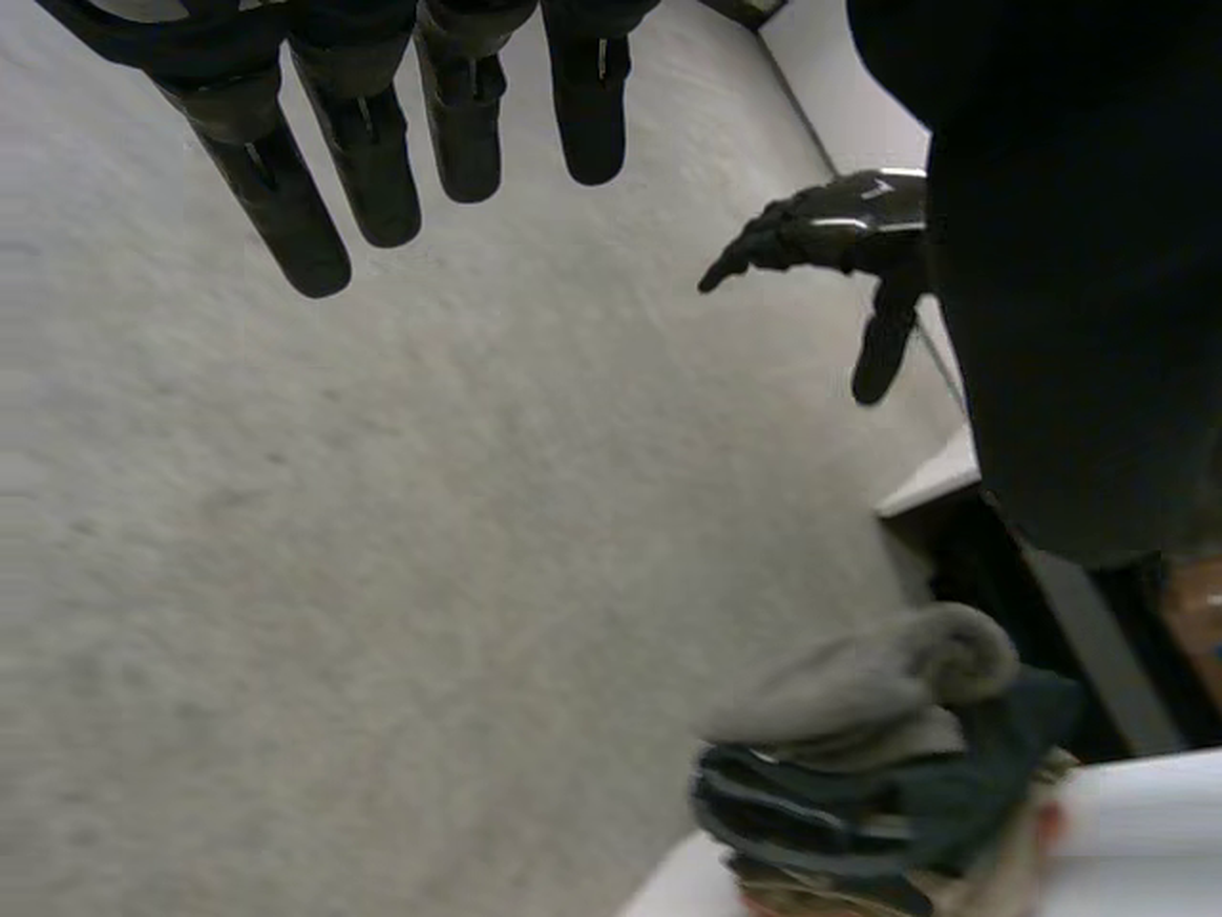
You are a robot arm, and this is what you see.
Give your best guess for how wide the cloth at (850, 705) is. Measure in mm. 97 mm
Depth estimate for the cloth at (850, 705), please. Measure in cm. 52.6 cm
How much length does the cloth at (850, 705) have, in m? 0.245 m
